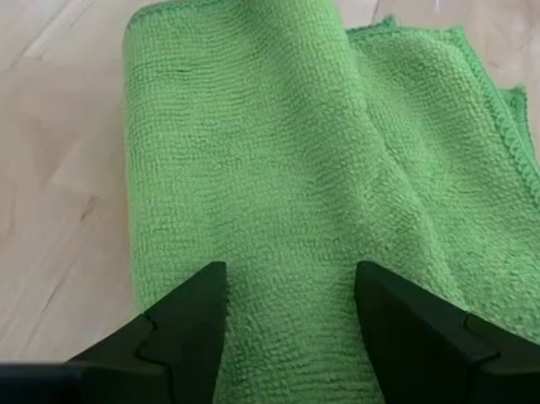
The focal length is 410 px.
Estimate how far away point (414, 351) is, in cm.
7.5
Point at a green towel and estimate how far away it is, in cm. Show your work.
Pixel: (330, 142)
Edges: (132, 250), (531, 147)
Size in the image = sqrt((531 - 132)**2 + (250 - 147)**2) = 412 px
Physical size ~ 13.2 cm
Depth = focal length * physical size / size in the image = 410 * 13.2 / 412 = 13.1 cm
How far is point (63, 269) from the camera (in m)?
0.128
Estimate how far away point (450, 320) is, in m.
0.071
